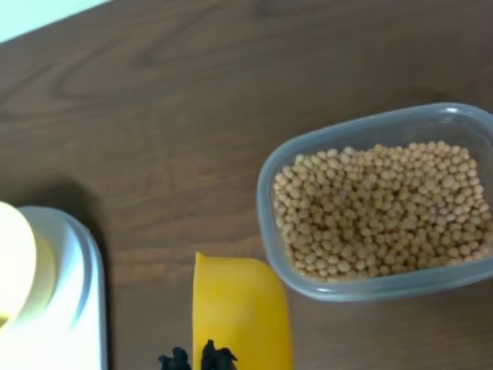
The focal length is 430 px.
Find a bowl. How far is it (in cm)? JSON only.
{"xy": [457, 124], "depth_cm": 28.4}
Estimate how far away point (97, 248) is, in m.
0.393
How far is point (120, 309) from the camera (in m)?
0.385
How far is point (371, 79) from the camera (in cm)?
38.1
